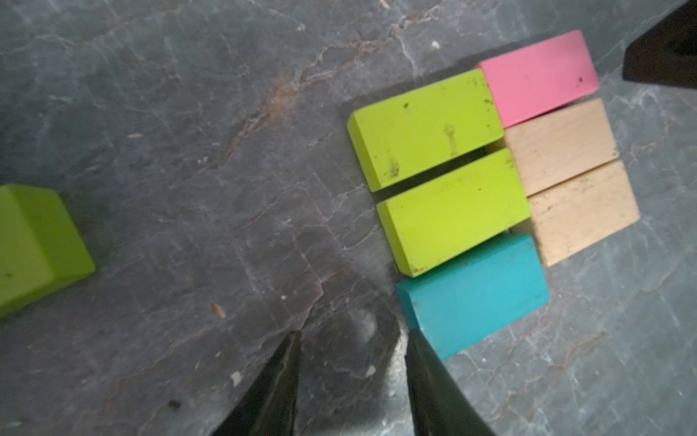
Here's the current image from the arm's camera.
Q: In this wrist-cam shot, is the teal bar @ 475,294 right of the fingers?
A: yes
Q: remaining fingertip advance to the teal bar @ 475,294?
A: 0.4 in or so.
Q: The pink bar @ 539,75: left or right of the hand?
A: I'm going with right.
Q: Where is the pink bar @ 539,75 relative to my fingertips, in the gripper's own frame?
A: It's 3.4 in right, 3.5 in up and 2.4 in forward in the gripper's frame.
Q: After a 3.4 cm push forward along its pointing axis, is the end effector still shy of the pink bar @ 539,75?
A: yes
